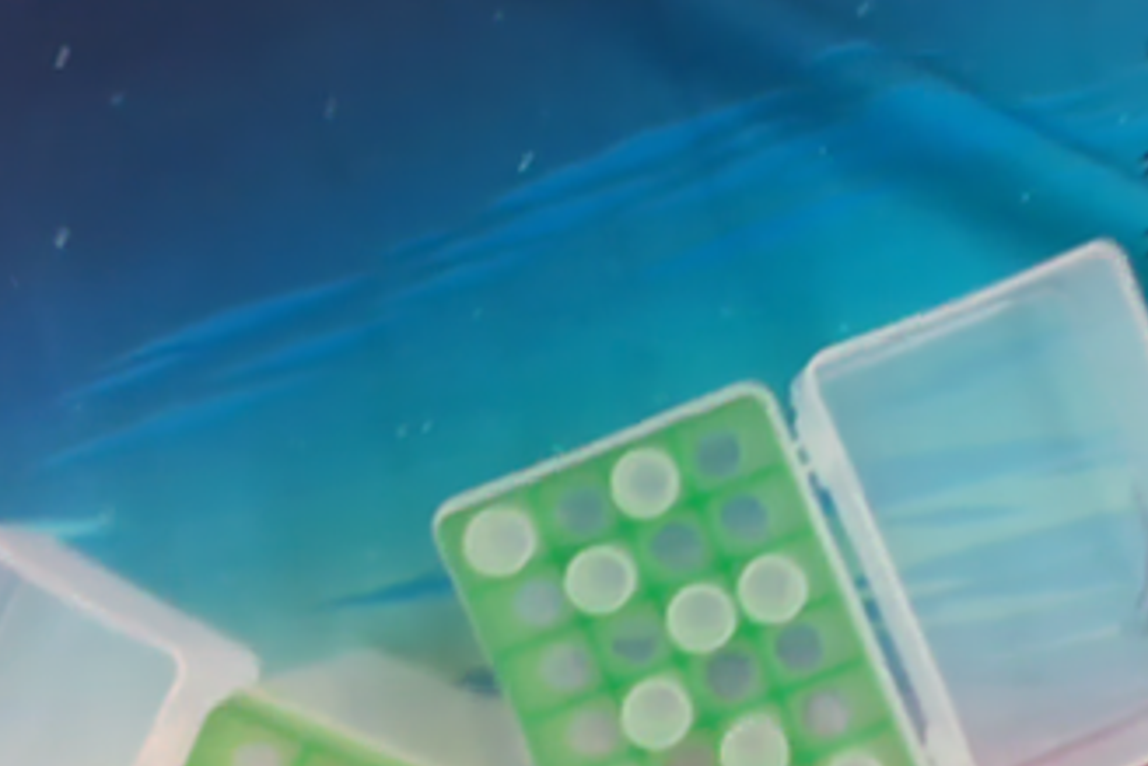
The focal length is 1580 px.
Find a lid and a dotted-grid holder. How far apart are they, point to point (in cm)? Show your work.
Lid: pixel (1006, 452), depth ≈ 50.9 cm
Dotted-grid holder: pixel (656, 592), depth ≈ 36.9 cm
Gap across the image ≈ 10.8 cm
Depth gap = 50.9 - 36.9 = 14.0 cm
Straight-line distance = √(gap across the image² + depth gap²) = √(10.8² + 14.0²) = 17.7 cm
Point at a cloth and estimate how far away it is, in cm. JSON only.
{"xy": [267, 152], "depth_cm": 50.3}
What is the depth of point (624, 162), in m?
0.51
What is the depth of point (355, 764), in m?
0.37
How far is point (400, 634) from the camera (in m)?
0.51
